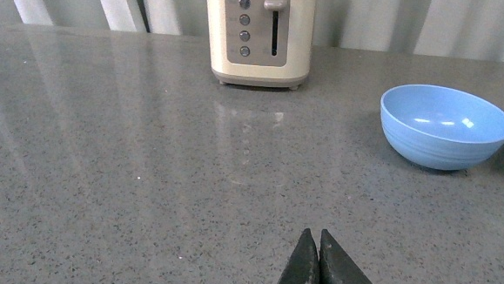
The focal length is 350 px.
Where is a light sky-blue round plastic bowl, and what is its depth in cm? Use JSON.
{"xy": [446, 125], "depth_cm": 41.9}
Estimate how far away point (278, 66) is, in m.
0.495
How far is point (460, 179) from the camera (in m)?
0.364
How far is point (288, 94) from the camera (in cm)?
52.1
